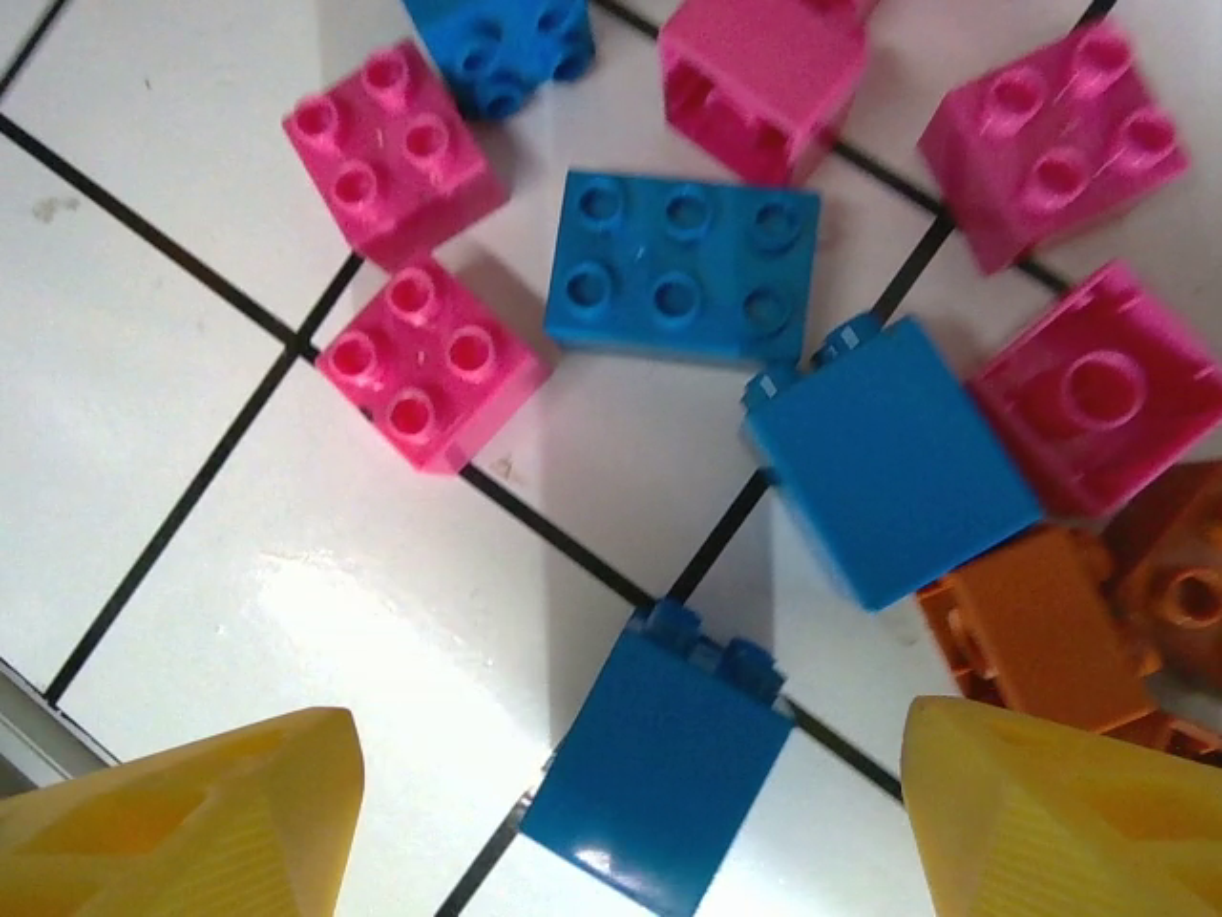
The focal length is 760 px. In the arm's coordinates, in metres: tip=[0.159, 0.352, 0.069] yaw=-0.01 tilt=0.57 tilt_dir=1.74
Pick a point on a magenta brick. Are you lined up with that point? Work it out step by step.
Magenta brick: at (1104, 390)
Spot straight below the gripper: (647, 697)
Error right in the image ≈ 0.079 m
Error up in the image ≈ 0.050 m
Image right, in the arm's axes = (cos(yaw), sin(yaw)) = (cos(-0.01), sin(-0.01)) = (1.000, -0.010)
Image up, in the arm's axes = (-sin(yaw), cos(yaw)) = (0.010, 1.000)
Move = error right * image right + error up * image up = 0.079 * (1.000, -0.010) + 0.050 * (0.010, 1.000) = (0.080, 0.049) m
Goal = tip + move = (0.159, 0.352) + (0.080, 0.049) = (0.239, 0.401) m
Distance to move = sqrt(0.080^2 + 0.049^2) = 0.094 m
Lined up (within 0.02 m)? 0.094 >= 0.02, so no
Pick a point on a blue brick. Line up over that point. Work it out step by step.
Blue brick: at (669, 268)
Spot straight below the gripper: (647, 697)
Error right in the image ≈ 0.004 m
Error up in the image ≈ 0.075 m
Image right, in the arm's axes = (cos(yaw), sin(yaw)) = (cos(-0.01), sin(-0.01)) = (1.000, -0.010)
Image up, in the arm's axes = (-sin(yaw), cos(yaw)) = (0.010, 1.000)
Move = error right * image right + error up * image up = 0.004 * (1.000, -0.010) + 0.075 * (0.010, 1.000) = (0.005, 0.075) m
Goal = tip + move = (0.159, 0.352) + (0.005, 0.075) = (0.164, 0.427) m
Distance to move = sqrt(0.005^2 + 0.075^2) = 0.075 m
Lined up before the move (within 0.02 m)? 0.075 >= 0.02, so no
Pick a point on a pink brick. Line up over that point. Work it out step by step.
Pink brick: at (388, 151)
Spot straight below the gripper: (647, 697)
Error right in the image ≈ -0.049 m
Error up in the image ≈ 0.102 m
Image right, in the arm's axes = (cos(yaw), sin(yaw)) = (cos(-0.01), sin(-0.01)) = (1.000, -0.010)
Image up, in the arm's axes = (-sin(yaw), cos(yaw)) = (0.010, 1.000)
Move = error right * image right + error up * image up = -0.049 * (1.000, -0.010) + 0.102 * (0.010, 1.000) = (-0.048, 0.102) m
Goal = tip + move = (0.159, 0.352) + (-0.048, 0.102) = (0.111, 0.454) m
Distance to move = sqrt((-0.048)^2 + 0.102^2) = 0.113 m
Lined up before the move (within 0.02 m)? 0.113 >= 0.02, so no
